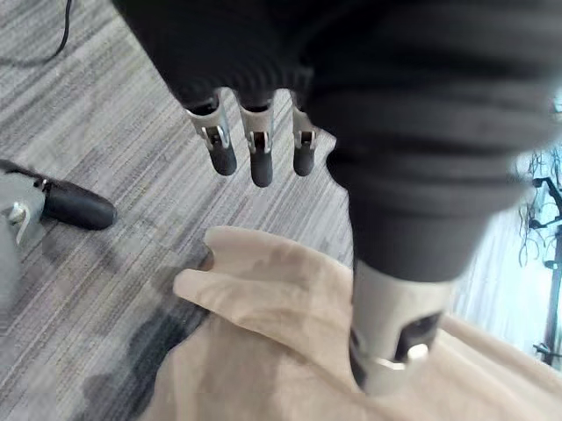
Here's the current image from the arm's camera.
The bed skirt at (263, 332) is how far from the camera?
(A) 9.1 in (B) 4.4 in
A

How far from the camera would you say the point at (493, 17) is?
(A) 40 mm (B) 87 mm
A

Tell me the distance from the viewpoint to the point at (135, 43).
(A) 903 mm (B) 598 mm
B

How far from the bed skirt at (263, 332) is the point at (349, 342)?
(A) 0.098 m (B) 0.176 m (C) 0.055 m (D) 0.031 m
B

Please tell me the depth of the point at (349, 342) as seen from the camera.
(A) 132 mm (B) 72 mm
B

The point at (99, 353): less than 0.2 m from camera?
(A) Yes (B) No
B

